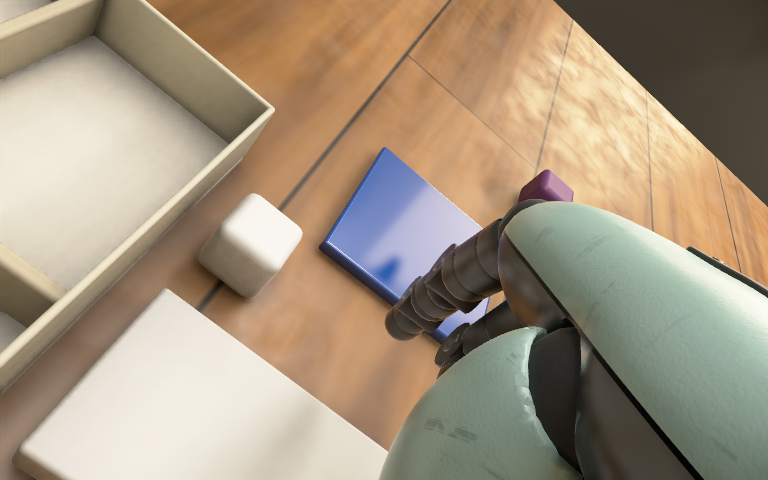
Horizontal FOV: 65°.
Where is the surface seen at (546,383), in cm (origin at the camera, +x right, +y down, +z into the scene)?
(2.3, 2.0, 8.5)

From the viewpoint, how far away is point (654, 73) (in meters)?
2.29

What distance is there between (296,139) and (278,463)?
0.18 m

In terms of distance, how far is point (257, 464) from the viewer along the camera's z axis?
206mm

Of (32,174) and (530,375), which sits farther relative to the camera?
(32,174)

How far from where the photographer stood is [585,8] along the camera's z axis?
2.23 m

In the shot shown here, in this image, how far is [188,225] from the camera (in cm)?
26.1

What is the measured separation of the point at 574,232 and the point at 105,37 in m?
0.25

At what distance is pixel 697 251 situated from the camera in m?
0.10

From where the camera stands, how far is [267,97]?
339mm

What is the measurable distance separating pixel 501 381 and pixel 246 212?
6.91 inches

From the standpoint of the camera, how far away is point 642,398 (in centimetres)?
6.9

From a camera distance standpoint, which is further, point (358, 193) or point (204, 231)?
point (358, 193)

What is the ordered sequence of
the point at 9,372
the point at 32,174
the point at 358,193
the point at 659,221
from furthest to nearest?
the point at 659,221 → the point at 358,193 → the point at 32,174 → the point at 9,372

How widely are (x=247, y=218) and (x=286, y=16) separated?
0.21m

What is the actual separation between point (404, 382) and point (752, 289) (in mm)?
215

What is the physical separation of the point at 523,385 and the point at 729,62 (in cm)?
253.3

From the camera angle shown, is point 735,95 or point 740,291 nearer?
point 740,291

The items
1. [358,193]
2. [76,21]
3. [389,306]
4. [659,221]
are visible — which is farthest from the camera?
[659,221]

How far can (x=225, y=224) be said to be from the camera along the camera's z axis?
23.6cm

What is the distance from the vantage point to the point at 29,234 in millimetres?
212

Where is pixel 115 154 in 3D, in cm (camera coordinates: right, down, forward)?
(-11.3, -3.6, 25.1)

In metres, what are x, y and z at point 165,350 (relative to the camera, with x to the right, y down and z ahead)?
(-0.076, 0.038, 0.209)
